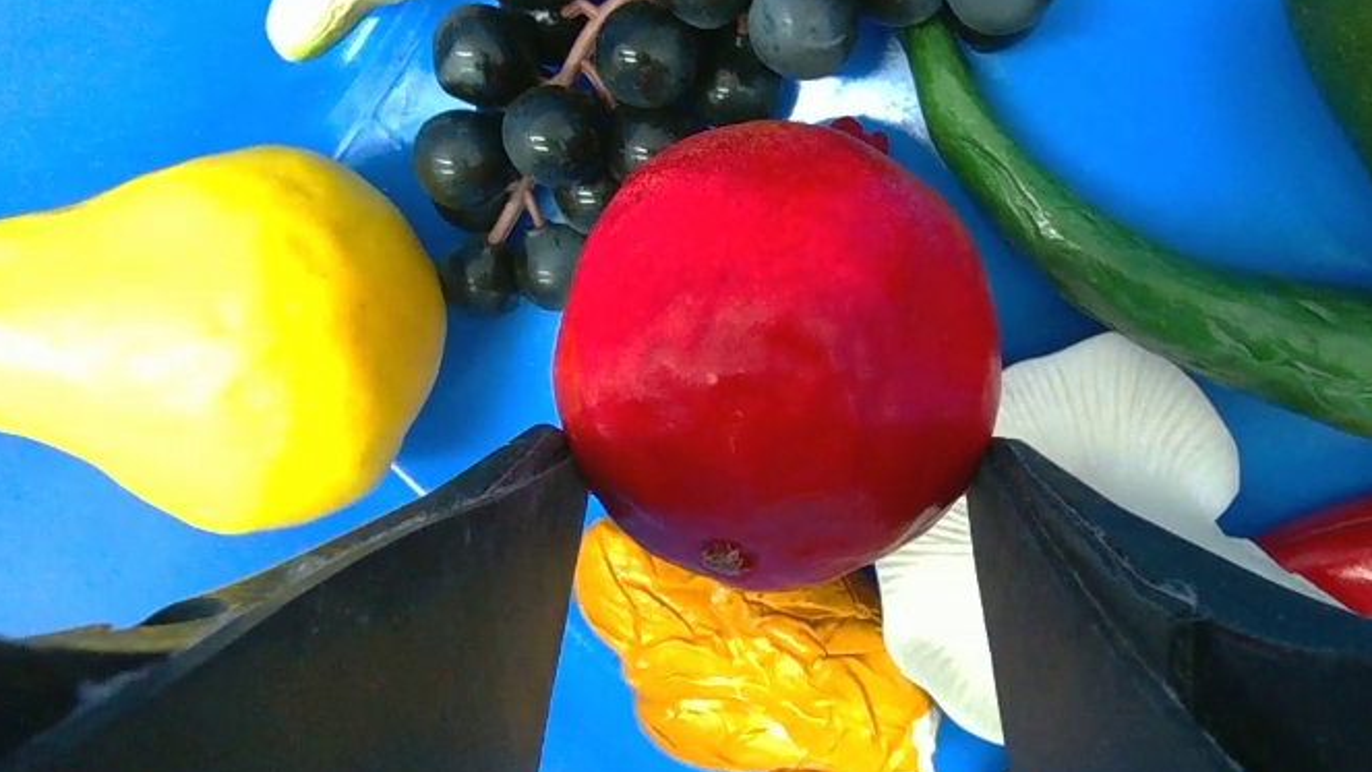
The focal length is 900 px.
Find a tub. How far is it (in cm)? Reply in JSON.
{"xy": [108, 7], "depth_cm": 14.7}
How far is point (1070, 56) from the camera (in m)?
0.165
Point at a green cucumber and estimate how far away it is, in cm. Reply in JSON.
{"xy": [1248, 330], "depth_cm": 14.8}
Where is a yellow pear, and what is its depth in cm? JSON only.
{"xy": [189, 330], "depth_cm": 14.3}
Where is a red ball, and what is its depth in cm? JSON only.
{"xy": [774, 317], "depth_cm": 10.3}
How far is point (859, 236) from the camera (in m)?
0.108
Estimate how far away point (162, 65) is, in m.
0.162
